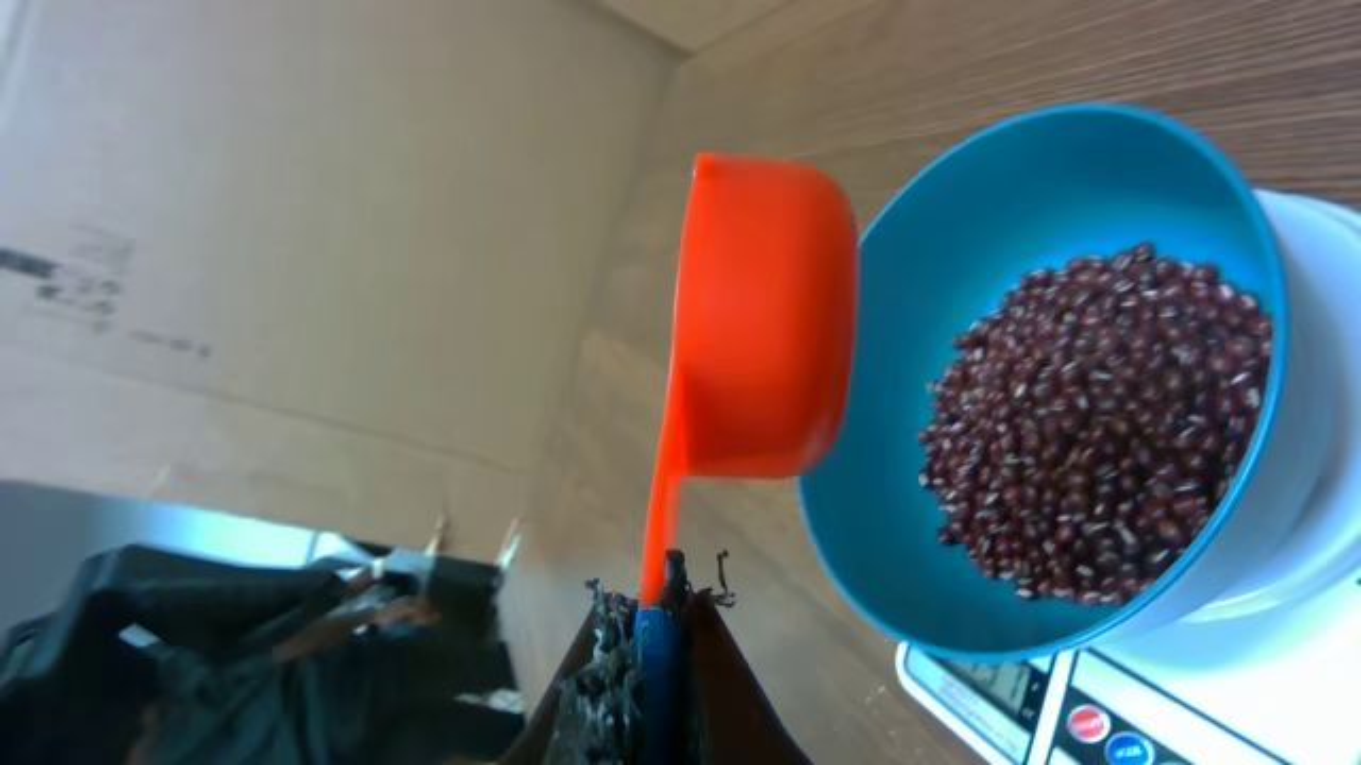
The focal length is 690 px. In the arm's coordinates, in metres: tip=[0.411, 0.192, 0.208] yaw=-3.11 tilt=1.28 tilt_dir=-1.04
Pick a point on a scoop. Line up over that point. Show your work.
Scoop: pixel (762, 336)
Where the gripper would land: (1314, 730)
Gap right in the image ~ 0.016 m (as if seen from straight overhead; perspective puts the point's pixel left of the landing spot)
Gap up in the image ~ 0.043 m
Image right, in the arm's axes = (cos(yaw), sin(yaw)) = (cos(-3.11), sin(-3.11)) = (-1.000, -0.032)
Image up, in the arm's axes = (-sin(yaw), cos(yaw)) = (0.032, -1.000)
Move = gap right * image right + gap up * image up = 0.016 * (-1.000, -0.032) + 0.043 * (0.032, -1.000) = (-0.015, -0.044) m
Target = tip + move = (0.411, 0.192) + (-0.015, -0.044) = (0.396, 0.148) m
Length of the move = sqrt((-0.015)**2 + (-0.044)**2) = 0.046 m
Lined up before moving (within 0.02 m)? 0.046 >= 0.02, so no
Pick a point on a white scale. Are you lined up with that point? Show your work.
White scale: pixel (1225, 689)
Where the gripper would land: (1314, 730)
Gap right in the image ~ -0.016 m
Gap up in the image ~ 0.011 m
Image right, in the arm's axes = (cos(yaw), sin(yaw)) = (cos(-3.11), sin(-3.11)) = (-1.000, -0.032)
Image up, in the arm's axes = (-sin(yaw), cos(yaw)) = (0.032, -1.000)
Move = gap right * image right + gap up * image up = -0.016 * (-1.000, -0.032) + 0.011 * (0.032, -1.000) = (0.016, -0.010) m
Target = tip + move = (0.411, 0.192) + (0.016, -0.010) = (0.427, 0.182) m
Length of the move = sqrt(0.016**2 + (-0.010)**2) = 0.019 m
Lined up (within 0.02 m)? 0.019 < 0.02, so yes
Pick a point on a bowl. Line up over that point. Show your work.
Bowl: pixel (1089, 179)
Where the gripper would land: (1314, 730)
Gap right in the image ~ 0.023 m (as if seen from straight overhead; perspective puts the point's pixel left of the landing spot)
Gap up in the image ~ 0.157 m
Image right, in the arm's axes = (cos(yaw), sin(yaw)) = (cos(-3.11), sin(-3.11)) = (-1.000, -0.032)
Image up, in the arm's axes = (-sin(yaw), cos(yaw)) = (0.032, -1.000)
Move = gap right * image right + gap up * image up = 0.023 * (-1.000, -0.032) + 0.157 * (0.032, -1.000) = (-0.018, -0.158) m
Target = tip + move = (0.411, 0.192) + (-0.018, -0.158) = (0.393, 0.034) m
Length of the move = sqrt((-0.018)**2 + (-0.158)**2) = 0.159 m
Lined up before moving (within 0.02 m)? 0.159 >= 0.02, so no
